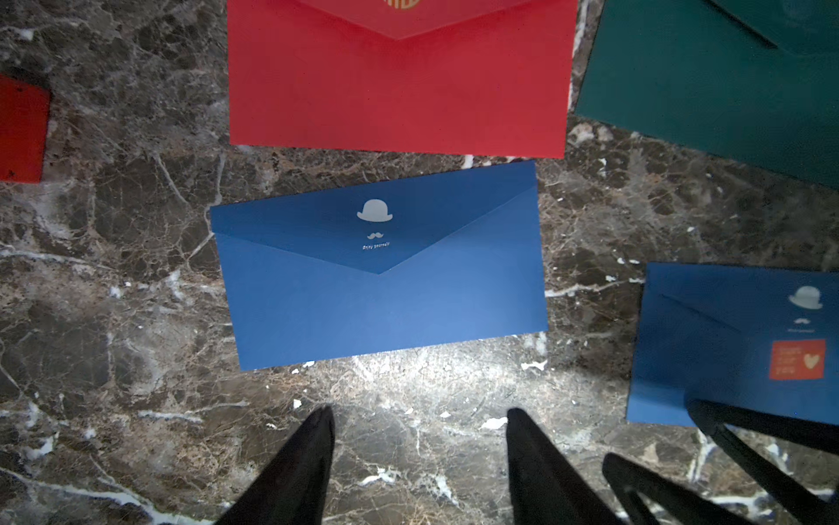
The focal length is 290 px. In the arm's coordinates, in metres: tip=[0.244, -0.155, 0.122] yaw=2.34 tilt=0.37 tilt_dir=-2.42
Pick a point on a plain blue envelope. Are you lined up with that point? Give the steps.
Plain blue envelope: at (406, 263)
Spot straight below the gripper: (409, 315)
Offset right in the picture ≈ -0.001 m
Offset up in the picture ≈ 0.035 m
Picture right, in the arm's axes = (cos(yaw), sin(yaw)) = (cos(2.34), sin(2.34)) = (-0.696, 0.718)
Picture up, in the arm's axes = (-sin(yaw), cos(yaw)) = (-0.718, -0.696)
Move = offset right · picture right + offset up · picture up = -0.001 · (-0.696, 0.718) + 0.035 · (-0.718, -0.696) = (-0.024, -0.025) m
New position = tip + move = (0.244, -0.155) + (-0.024, -0.025) = (0.220, -0.180) m
Distance to move = √((-0.024)² + (-0.025)²) = 0.035 m
Lined up (within 0.02 m)? 0.035 ≥ 0.02, so no
